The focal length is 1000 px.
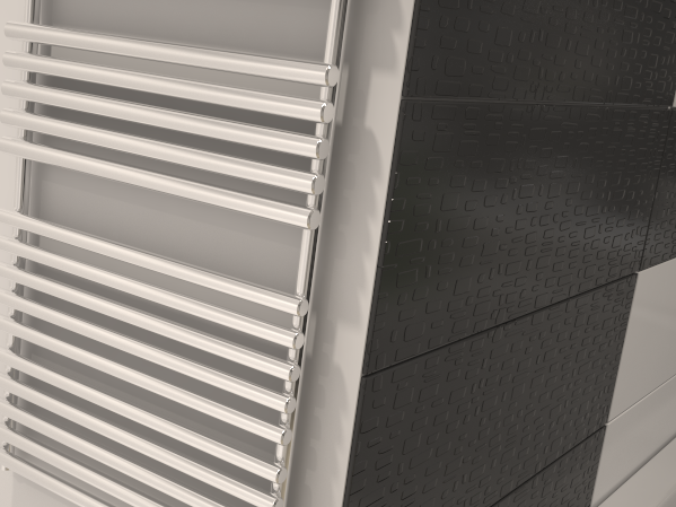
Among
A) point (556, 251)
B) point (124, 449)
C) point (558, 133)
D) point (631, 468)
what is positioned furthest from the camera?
point (631, 468)

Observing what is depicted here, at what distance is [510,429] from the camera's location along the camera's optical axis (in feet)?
4.60

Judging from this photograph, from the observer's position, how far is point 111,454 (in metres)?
1.17

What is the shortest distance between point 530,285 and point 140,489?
0.57 meters

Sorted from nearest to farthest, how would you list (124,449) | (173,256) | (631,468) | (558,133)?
(173,256) → (124,449) → (558,133) → (631,468)

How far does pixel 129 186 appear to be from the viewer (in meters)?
1.17

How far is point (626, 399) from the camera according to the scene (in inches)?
74.2

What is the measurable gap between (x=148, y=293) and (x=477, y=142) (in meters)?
0.40

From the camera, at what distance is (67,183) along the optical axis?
1224mm

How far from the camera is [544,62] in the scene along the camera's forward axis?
1.21 meters

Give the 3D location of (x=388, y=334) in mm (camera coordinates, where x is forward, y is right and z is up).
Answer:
(1034, 52, -84)

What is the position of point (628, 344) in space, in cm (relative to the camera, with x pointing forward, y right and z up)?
(181, 51, -16)

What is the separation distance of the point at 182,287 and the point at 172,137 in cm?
17

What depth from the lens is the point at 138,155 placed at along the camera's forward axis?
109 cm

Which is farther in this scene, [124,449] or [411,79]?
[124,449]

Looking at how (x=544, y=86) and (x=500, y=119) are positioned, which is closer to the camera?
(x=500, y=119)

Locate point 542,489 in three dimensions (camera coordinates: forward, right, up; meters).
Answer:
(1.58, 0.32, -0.37)

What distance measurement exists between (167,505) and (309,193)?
419mm

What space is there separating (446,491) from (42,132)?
663 millimetres

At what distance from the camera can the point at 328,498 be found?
1.05 metres

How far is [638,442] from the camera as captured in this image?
2.03m

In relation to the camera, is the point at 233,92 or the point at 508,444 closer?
the point at 233,92

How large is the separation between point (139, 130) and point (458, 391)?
19.4 inches
